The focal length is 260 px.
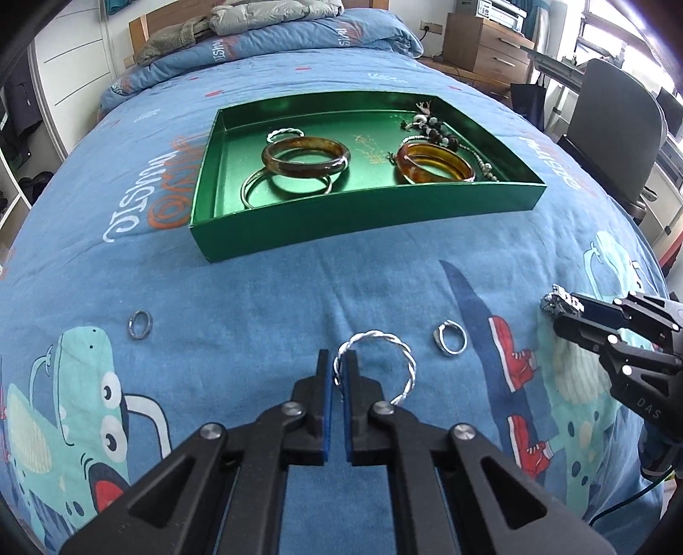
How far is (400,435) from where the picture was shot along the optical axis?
0.218 ft

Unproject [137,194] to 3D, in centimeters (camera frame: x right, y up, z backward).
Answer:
(-21.4, 10.0, -20.6)

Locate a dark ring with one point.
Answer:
[140,324]

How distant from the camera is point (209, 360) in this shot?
131mm

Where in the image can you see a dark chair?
[615,141]

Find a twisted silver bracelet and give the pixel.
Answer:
[406,354]

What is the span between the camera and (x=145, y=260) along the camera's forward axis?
6.40 inches

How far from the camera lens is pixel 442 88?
1.475 feet

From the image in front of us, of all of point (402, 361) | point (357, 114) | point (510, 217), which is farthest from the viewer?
point (357, 114)

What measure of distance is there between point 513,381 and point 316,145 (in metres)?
0.251

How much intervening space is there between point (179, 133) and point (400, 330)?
393mm

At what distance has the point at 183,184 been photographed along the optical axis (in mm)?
207

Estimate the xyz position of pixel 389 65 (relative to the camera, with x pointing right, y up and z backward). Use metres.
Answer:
(0.161, 0.698, -0.590)

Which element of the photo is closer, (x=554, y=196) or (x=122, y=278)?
(x=122, y=278)

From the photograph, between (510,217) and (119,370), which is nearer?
(119,370)

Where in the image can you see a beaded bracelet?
(431, 126)

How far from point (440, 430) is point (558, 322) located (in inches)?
5.32

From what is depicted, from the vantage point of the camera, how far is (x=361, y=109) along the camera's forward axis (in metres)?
0.289

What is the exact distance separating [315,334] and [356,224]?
7.6cm

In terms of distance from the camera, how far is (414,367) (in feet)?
0.422

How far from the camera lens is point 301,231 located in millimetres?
160

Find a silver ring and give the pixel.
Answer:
[448, 338]

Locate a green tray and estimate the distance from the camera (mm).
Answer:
(341, 230), 169 mm
